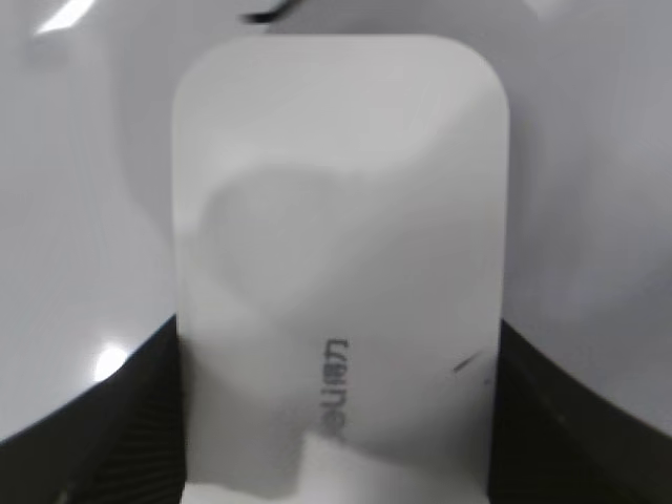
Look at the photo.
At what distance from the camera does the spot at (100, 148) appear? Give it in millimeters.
Approx. 128 millimeters.
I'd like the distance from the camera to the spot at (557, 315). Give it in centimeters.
Approx. 13.3 centimeters.
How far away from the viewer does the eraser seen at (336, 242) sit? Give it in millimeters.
Approx. 93 millimeters.
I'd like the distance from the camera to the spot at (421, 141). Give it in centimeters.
Approx. 9.1 centimeters.
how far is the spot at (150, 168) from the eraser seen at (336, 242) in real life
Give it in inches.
Approx. 2.4 inches.
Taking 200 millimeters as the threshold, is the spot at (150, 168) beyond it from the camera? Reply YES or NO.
NO.
